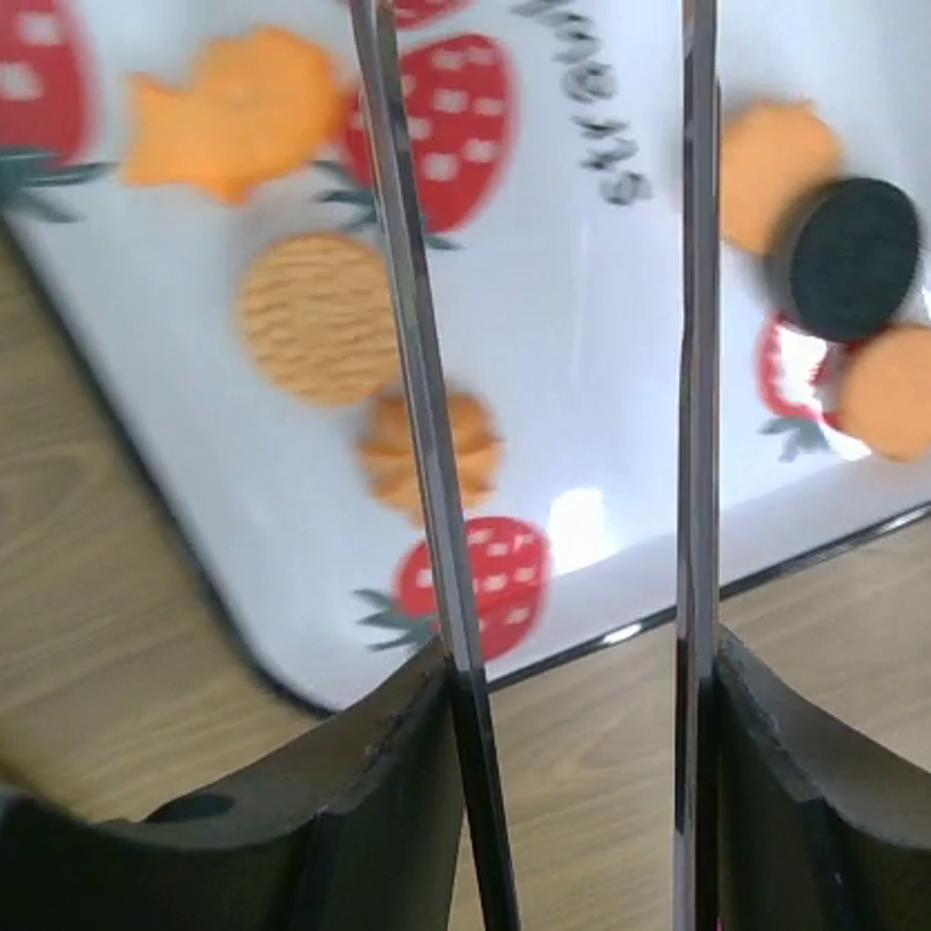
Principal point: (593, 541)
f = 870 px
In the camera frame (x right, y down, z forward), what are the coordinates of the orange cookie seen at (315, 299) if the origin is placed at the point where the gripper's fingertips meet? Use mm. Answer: (-76, -85, 93)
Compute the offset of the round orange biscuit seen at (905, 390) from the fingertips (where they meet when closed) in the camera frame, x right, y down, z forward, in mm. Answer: (96, -63, 112)
